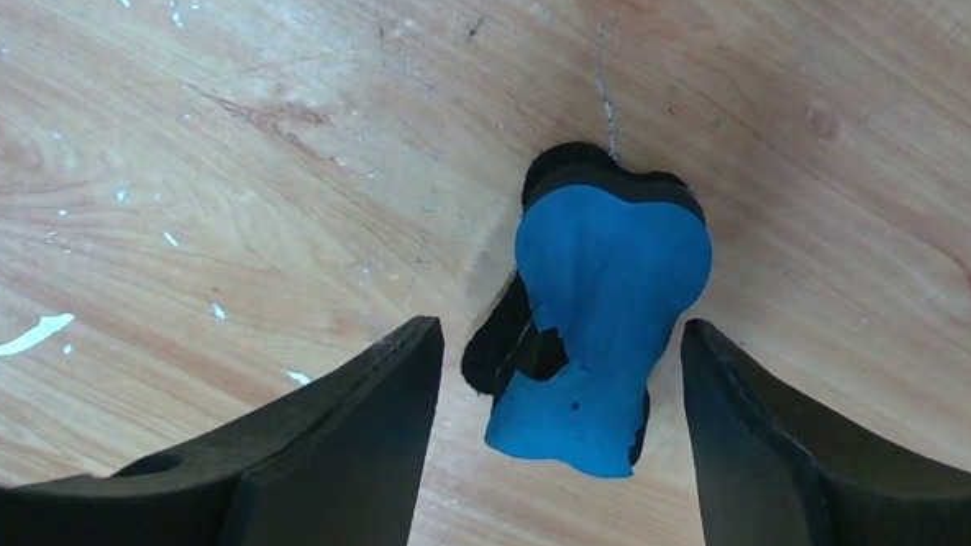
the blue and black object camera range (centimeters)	13.5
